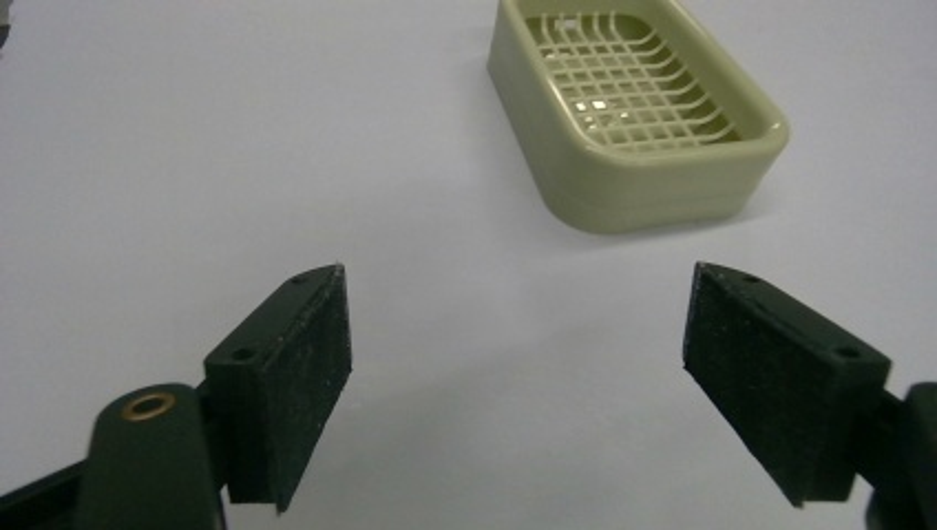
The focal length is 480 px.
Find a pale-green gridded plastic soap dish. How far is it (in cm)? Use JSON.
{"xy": [648, 126], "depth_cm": 18.9}
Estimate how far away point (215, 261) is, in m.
0.16
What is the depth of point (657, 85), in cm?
21.1
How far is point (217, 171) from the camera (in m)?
0.18
